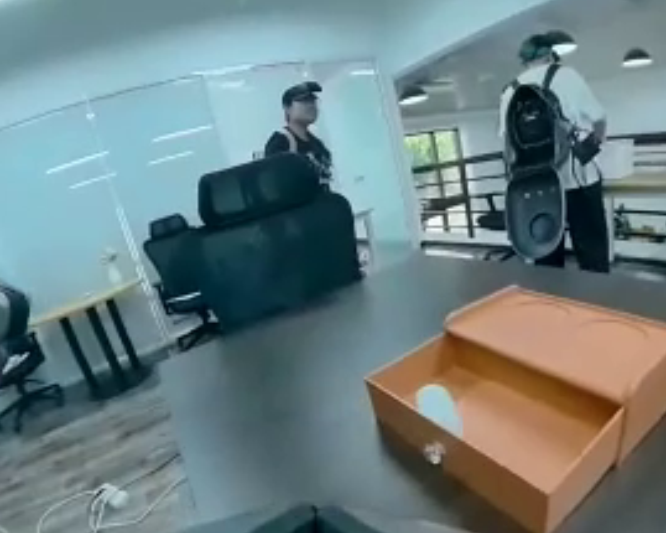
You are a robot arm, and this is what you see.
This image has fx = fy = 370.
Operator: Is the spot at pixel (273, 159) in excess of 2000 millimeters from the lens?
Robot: No.
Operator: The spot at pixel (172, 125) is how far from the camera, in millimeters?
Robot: Around 3417 millimeters.
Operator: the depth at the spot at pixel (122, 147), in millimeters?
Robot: Around 3202 millimeters.
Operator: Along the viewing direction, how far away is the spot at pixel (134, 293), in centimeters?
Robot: Around 324.7 centimeters.
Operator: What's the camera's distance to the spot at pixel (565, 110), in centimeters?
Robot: Around 166.4 centimeters.
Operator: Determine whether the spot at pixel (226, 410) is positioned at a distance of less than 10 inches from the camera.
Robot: No.
